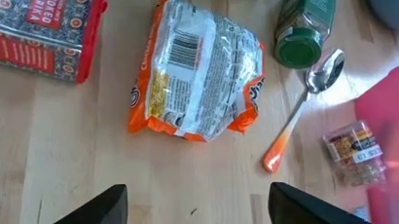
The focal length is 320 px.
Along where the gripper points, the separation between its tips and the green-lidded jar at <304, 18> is 24.1 cm.
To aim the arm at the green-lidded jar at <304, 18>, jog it 11.7 cm right and 6.5 cm up.
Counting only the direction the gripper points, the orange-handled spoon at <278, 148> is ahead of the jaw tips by 18.1 cm.
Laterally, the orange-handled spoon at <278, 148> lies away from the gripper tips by 8.5 cm right.
